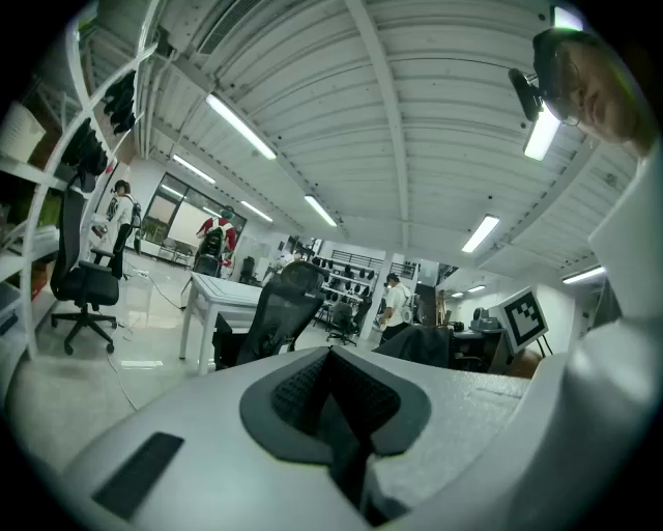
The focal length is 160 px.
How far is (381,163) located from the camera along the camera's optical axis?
1978 millimetres

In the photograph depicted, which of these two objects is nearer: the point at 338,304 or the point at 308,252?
the point at 338,304

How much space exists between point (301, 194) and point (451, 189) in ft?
10.272

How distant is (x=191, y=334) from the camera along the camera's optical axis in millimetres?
1640

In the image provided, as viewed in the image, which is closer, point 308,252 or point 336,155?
point 336,155

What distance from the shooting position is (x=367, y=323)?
4179 millimetres

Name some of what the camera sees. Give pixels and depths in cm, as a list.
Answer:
- chair (277, 310): 81.5 cm

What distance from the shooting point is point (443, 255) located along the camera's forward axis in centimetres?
389.9

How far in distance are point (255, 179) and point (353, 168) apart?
8.759ft

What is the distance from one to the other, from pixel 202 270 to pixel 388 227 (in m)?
3.914

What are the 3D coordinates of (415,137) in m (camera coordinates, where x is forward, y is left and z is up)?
(1.364, -0.965, 1.484)

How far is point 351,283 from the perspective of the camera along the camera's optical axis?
431.2 centimetres

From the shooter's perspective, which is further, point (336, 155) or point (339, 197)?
point (339, 197)

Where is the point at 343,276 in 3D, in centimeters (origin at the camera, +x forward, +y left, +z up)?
(434.6, -33.1, -26.7)

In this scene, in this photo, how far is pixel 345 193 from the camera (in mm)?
3071

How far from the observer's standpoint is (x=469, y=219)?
2.227 m

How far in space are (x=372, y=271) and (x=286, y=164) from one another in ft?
10.562

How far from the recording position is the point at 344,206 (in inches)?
143.01
